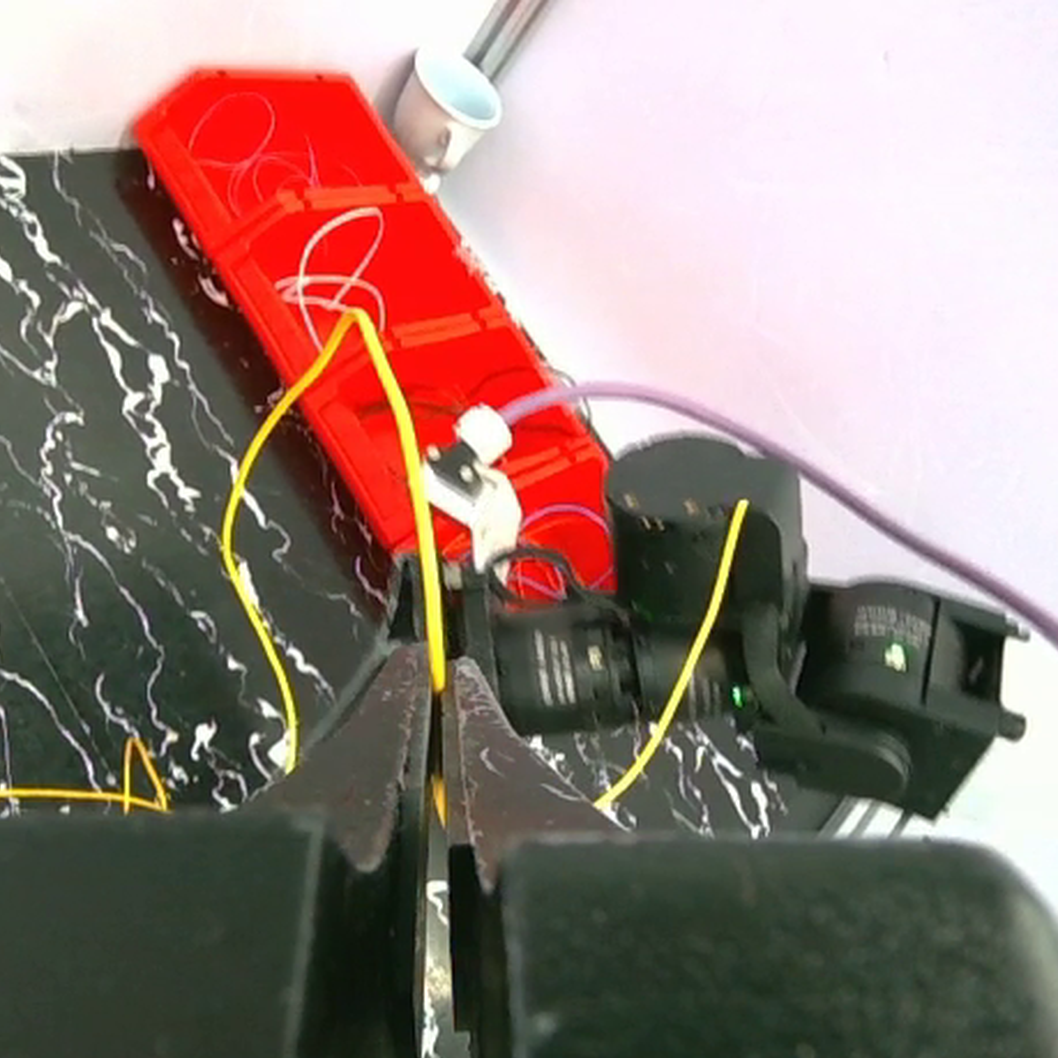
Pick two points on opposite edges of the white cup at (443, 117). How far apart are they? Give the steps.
Physical span ≈ 7.2 cm
Opposite edges: (409, 83), (471, 145)
Apparent span = √((471 − 409)² + (145 − 83)²) = 88 px
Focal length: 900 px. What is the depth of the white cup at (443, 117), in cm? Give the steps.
Depth = focal length × physical span ÷ apparent span = 900 × 7.2 ÷ 88 = 73.6 cm
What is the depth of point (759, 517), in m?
0.311
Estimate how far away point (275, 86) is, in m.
0.672
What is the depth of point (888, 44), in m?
0.613
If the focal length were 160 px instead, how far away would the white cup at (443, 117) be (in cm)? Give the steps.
Depth = focal length × physical span ÷ apparent span = 160 × 7.2 ÷ 88 = 13.1 cm
